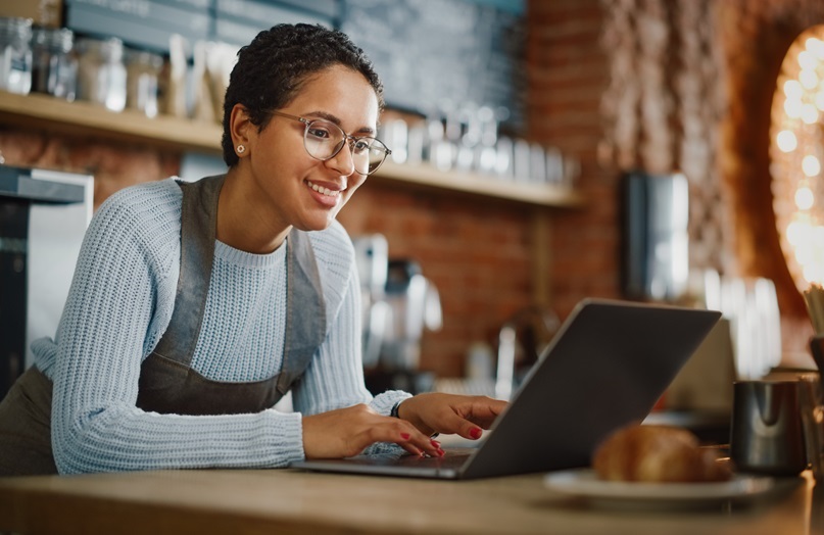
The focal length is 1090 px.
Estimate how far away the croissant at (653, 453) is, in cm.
101.5
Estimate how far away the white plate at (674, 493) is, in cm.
94.3
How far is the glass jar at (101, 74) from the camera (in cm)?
286.3
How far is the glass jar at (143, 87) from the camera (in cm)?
296.1
